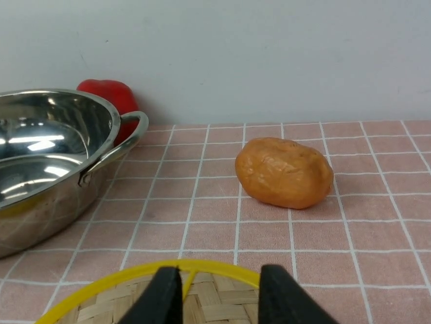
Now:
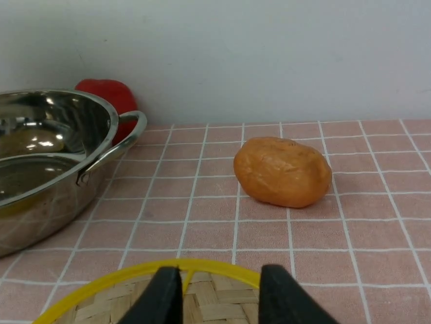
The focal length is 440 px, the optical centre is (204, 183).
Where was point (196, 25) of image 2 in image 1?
[197, 26]
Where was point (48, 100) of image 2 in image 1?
[50, 100]
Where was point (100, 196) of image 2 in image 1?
[102, 197]
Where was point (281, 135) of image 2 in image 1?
[283, 136]
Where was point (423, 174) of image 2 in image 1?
[425, 175]
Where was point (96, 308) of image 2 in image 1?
[98, 308]
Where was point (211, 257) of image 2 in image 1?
[213, 258]
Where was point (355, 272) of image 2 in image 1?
[356, 273]
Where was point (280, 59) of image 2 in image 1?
[282, 60]
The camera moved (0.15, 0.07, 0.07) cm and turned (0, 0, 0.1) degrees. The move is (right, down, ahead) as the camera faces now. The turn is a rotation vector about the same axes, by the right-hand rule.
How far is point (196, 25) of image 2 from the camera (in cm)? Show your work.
Match in image 1: (197, 26)
Lens distortion: small
Corrected for the turn = (197, 26) rotated by (0, 0, -0.1) degrees = (197, 26)
Disparity in x = 197 - 196 = 1 px, too small to triangulate
Estimated depth ~ 50.7 cm
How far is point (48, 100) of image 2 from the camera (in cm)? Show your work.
Match in image 1: (50, 100)
Lens distortion: small
Corrected for the turn = (50, 100) rotated by (0, 0, -0.1) degrees = (50, 100)
Disparity in x = 50 - 48 = 2 px, too small to triangulate
Estimated depth ~ 49.3 cm
